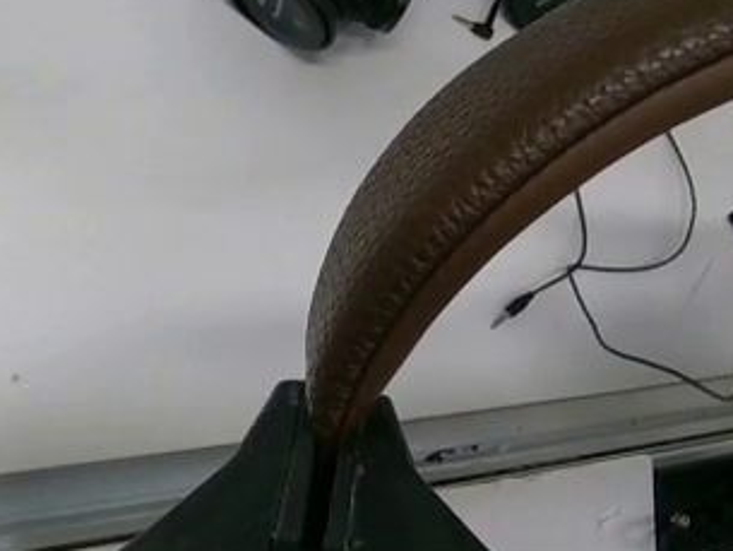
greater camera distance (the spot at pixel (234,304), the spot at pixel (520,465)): spot at pixel (520,465)
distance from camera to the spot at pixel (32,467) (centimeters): 46.1
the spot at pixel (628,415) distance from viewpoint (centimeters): 64.0
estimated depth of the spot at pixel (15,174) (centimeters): 46.4
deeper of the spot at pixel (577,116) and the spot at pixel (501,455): spot at pixel (501,455)
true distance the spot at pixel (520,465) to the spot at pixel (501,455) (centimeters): 1.6
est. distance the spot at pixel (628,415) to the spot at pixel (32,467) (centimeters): 38.6
